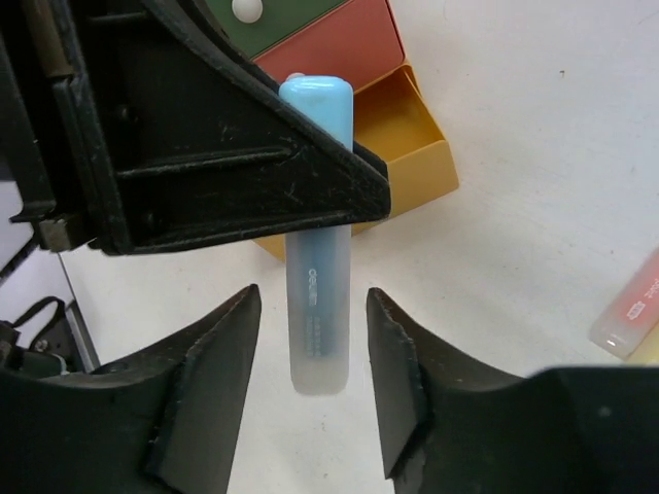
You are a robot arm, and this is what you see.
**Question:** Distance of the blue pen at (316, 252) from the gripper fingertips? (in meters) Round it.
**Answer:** 0.02

